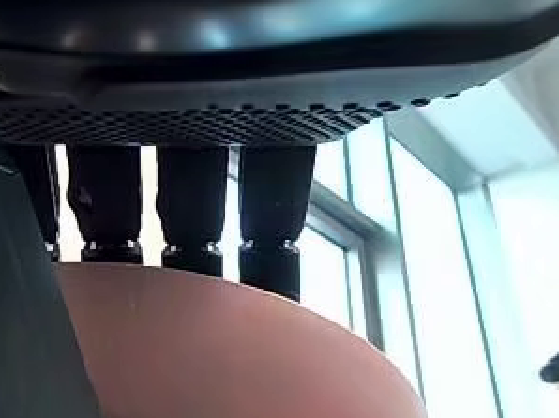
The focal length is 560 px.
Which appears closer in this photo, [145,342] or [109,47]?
[109,47]

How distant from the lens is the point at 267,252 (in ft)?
0.485

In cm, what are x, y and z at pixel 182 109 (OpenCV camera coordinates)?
(-1.3, -1.4, 7.7)

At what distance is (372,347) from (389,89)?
7.7 centimetres

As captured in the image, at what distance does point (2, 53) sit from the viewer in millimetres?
55

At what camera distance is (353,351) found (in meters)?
0.127

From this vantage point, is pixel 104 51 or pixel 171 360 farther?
pixel 171 360

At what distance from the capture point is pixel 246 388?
0.397 feet

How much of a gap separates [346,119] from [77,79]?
0.044 metres

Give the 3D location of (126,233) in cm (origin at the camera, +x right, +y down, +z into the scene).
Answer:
(-3.9, 0.6, 14.0)

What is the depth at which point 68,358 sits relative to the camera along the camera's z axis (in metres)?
0.074

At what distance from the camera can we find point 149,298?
0.116 metres

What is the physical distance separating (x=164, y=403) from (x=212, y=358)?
0.54 inches

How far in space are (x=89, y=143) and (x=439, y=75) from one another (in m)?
0.058

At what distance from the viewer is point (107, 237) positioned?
0.450 ft

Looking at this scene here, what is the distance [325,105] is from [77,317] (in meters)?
0.068

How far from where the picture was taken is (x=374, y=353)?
13.1 cm

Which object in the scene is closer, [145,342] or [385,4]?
[385,4]

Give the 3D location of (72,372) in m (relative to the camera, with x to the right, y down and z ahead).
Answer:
(-0.029, 0.023, 0.075)

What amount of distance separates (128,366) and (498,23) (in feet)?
0.299

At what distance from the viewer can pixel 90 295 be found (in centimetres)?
11.3
